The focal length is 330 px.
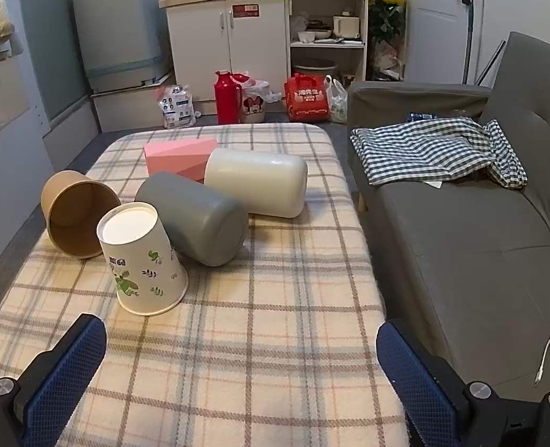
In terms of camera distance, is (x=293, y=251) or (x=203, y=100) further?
(x=203, y=100)

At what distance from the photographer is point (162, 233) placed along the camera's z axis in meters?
0.253

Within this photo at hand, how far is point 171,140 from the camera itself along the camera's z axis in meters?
0.545

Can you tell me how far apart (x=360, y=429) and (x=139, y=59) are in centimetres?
204.5

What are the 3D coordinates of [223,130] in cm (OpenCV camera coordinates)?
(-9.0, -16.7, 56.2)

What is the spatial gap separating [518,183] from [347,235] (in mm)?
773

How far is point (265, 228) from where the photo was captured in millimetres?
361

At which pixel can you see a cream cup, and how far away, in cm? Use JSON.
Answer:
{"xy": [259, 182], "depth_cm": 33.5}

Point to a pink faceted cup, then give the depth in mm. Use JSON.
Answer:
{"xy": [180, 155], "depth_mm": 391}

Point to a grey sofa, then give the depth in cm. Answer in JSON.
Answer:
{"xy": [507, 240], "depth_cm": 62.6}

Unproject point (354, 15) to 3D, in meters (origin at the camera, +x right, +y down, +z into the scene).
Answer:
(0.557, -1.357, 1.773)

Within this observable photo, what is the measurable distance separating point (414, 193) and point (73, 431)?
807mm

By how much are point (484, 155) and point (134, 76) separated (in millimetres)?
1876

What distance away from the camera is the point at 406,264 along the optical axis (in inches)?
25.03

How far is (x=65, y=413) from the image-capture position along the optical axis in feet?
0.215

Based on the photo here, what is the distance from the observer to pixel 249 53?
5.791 ft

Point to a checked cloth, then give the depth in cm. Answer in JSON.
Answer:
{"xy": [438, 150], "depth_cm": 84.4}

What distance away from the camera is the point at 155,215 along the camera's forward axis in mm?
249

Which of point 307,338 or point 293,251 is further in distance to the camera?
point 293,251

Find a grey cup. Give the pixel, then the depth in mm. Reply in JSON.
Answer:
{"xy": [193, 216], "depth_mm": 282}

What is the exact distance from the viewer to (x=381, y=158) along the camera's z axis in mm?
859

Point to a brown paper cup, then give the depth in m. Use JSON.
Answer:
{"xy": [77, 214], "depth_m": 0.362}

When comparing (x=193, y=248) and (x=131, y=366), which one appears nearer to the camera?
(x=131, y=366)
